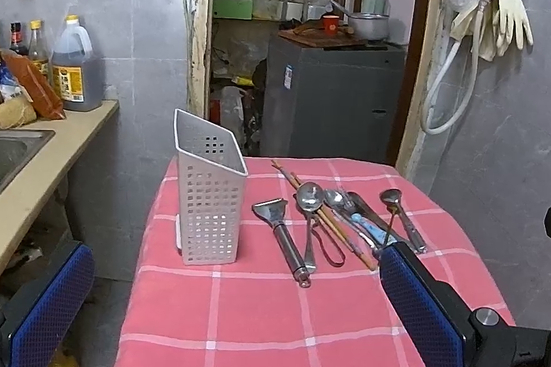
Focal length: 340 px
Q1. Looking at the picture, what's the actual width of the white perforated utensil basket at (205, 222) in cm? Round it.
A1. 7 centimeters

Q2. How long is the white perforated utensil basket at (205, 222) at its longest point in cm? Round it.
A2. 18 centimeters

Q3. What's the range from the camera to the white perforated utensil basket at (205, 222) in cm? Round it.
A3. 38 centimeters

